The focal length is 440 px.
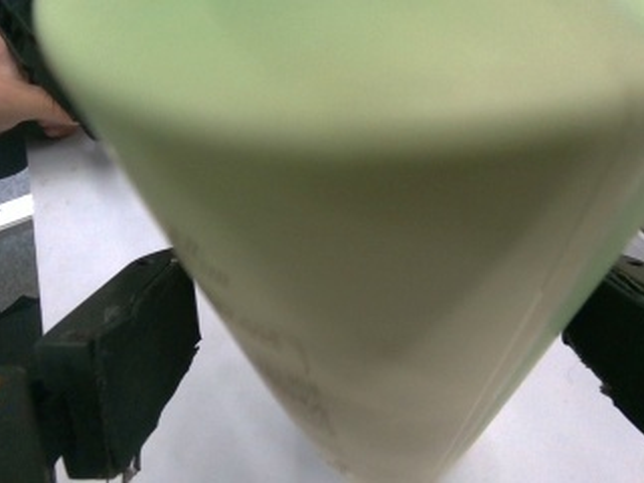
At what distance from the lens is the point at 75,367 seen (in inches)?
2.51

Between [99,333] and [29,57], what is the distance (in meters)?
0.260

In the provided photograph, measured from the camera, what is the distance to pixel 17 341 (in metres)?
0.349

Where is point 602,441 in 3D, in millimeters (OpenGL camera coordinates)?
(114, -82, -172)

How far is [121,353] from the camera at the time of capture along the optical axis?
6.9cm

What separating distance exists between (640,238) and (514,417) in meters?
0.122

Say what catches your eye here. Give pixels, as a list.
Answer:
- green bottle (367, 230)

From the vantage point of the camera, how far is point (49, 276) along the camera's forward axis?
26.0 centimetres

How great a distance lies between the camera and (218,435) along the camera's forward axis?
0.194m

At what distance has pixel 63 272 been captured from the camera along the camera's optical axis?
26.0 centimetres

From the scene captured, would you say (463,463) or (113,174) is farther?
(113,174)

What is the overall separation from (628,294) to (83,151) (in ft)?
1.142

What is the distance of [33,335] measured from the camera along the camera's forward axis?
1.150 feet

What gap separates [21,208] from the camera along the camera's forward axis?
4.289 feet

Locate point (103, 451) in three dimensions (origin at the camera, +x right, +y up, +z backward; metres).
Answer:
(-0.032, -0.031, -0.066)

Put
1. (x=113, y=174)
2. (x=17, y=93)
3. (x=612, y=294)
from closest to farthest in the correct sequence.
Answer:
(x=612, y=294)
(x=17, y=93)
(x=113, y=174)

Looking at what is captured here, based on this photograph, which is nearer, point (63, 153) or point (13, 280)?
point (63, 153)

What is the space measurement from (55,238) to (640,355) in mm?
302
